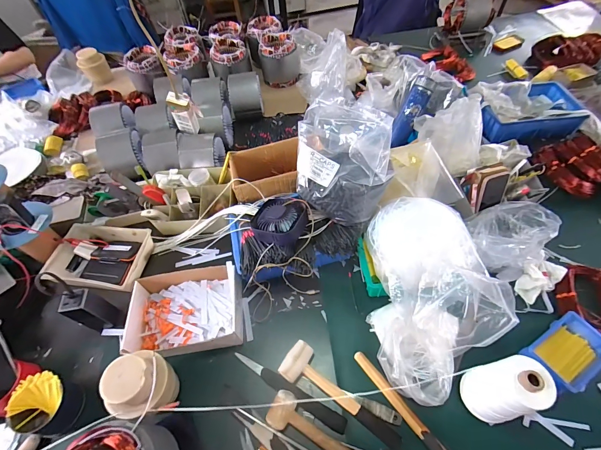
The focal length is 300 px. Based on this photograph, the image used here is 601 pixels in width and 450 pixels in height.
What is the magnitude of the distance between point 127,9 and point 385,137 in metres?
2.508

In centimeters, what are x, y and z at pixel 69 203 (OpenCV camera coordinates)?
(-69.2, -6.5, 91.0)

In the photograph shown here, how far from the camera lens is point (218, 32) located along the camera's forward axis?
4.334 feet

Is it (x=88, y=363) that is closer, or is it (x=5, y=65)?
(x=88, y=363)

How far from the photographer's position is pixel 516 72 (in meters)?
1.256

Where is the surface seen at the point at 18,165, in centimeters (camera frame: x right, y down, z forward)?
(-93.3, -19.8, 100.4)

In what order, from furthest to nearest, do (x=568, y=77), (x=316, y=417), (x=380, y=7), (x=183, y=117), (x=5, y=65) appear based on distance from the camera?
1. (x=380, y=7)
2. (x=5, y=65)
3. (x=568, y=77)
4. (x=183, y=117)
5. (x=316, y=417)

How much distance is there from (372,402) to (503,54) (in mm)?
1636

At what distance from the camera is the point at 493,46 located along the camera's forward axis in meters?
1.432

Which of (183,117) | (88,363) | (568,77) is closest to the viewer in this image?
(88,363)

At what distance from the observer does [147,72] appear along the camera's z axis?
46.51 inches

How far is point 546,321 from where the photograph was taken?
2.302 ft

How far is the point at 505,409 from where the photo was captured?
51.8cm

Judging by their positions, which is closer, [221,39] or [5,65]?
[221,39]

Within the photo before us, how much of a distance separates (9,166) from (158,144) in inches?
21.71

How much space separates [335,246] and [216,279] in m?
0.318

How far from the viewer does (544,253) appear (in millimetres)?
771

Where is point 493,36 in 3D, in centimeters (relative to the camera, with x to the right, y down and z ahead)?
(92.5, -90.2, 145.5)

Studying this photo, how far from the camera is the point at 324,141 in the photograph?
69.8 centimetres

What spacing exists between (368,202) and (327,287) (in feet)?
0.773

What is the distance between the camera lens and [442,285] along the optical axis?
0.501 meters

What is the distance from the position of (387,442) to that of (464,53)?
1572mm

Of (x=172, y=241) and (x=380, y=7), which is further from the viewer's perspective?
(x=380, y=7)
